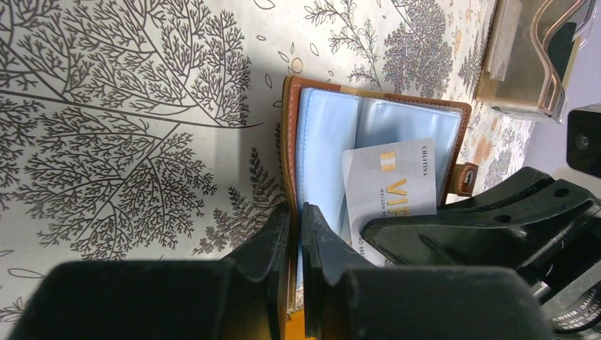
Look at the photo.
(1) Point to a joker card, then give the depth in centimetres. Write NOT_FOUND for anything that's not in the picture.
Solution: NOT_FOUND
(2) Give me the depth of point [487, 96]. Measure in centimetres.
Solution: 34 cm
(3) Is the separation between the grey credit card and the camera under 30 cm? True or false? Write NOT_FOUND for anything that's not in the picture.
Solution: true
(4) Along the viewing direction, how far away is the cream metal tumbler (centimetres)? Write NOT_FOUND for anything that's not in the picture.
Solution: NOT_FOUND
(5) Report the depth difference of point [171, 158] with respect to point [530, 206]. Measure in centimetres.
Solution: -5 cm
